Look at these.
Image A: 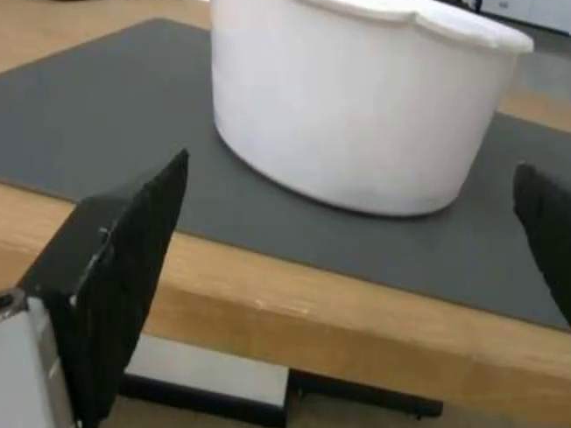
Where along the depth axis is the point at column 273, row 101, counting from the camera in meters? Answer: Estimated at 0.235 m.
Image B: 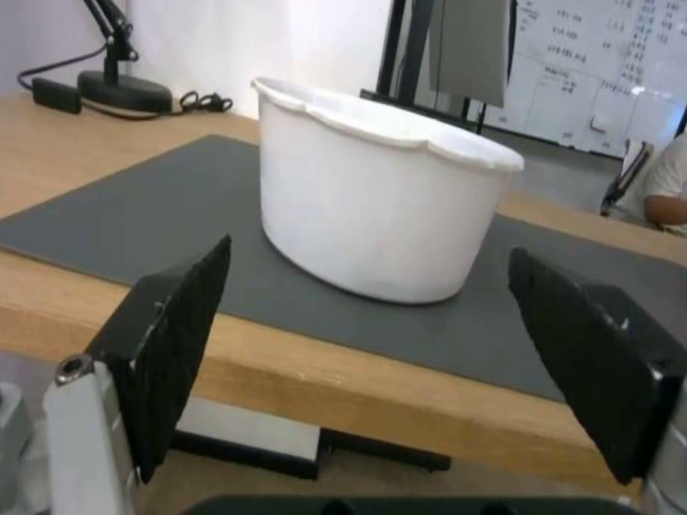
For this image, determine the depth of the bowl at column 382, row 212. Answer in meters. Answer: 0.238 m.
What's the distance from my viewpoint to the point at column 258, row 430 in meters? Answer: It's 1.178 m away.
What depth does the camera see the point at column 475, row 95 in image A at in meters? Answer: About 0.232 m.
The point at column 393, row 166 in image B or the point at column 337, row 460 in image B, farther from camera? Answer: I think the point at column 337, row 460 in image B.
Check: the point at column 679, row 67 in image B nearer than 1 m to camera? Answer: No.
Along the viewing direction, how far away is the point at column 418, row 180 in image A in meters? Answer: The camera is 0.253 m from the point at column 418, row 180 in image A.
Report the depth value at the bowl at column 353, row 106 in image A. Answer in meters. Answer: It's about 0.223 m away.
